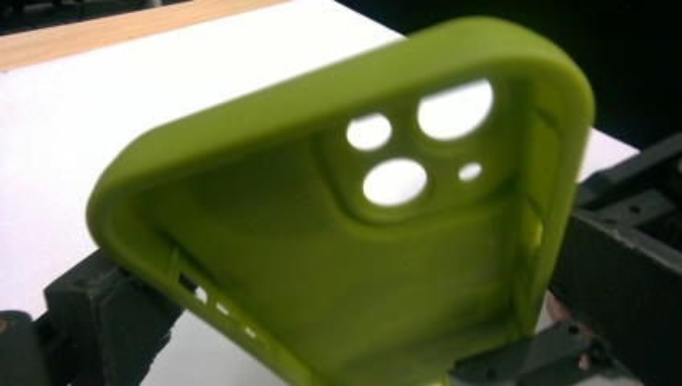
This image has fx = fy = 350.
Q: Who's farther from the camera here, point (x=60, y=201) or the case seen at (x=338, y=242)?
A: point (x=60, y=201)
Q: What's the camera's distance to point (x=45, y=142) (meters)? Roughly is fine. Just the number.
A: 0.23
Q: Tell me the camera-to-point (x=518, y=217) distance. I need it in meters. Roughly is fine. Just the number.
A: 0.08
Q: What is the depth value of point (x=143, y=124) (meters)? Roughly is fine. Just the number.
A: 0.26
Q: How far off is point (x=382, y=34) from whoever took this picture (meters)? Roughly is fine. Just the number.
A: 0.45
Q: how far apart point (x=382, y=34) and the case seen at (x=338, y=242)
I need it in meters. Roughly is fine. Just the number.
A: 0.44
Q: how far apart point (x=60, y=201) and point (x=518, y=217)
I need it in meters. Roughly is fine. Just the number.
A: 0.25
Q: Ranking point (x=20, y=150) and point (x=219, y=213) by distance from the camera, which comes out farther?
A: point (x=20, y=150)
